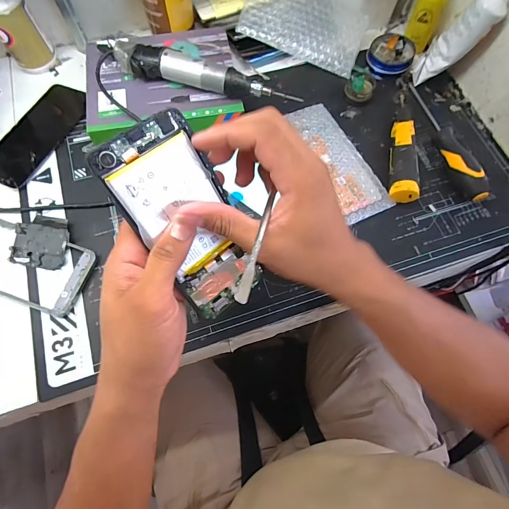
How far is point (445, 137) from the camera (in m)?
0.39
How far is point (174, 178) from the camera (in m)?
0.24
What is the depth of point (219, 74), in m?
0.37
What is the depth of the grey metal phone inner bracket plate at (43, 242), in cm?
35.7
